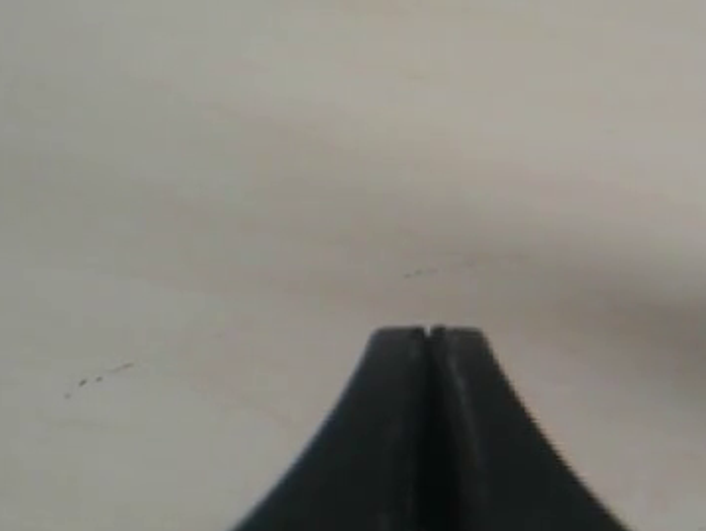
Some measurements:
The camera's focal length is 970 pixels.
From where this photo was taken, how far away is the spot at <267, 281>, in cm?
Depth: 37.1 centimetres.
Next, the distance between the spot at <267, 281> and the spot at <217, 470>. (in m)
Estimated: 0.082 metres.
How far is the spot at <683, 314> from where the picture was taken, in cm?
The depth is 38.2 centimetres.
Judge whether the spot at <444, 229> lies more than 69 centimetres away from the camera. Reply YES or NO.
NO
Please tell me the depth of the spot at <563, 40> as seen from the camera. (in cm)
Approximately 53.4 centimetres.
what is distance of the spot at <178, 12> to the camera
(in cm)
It's about 50.7 centimetres away.
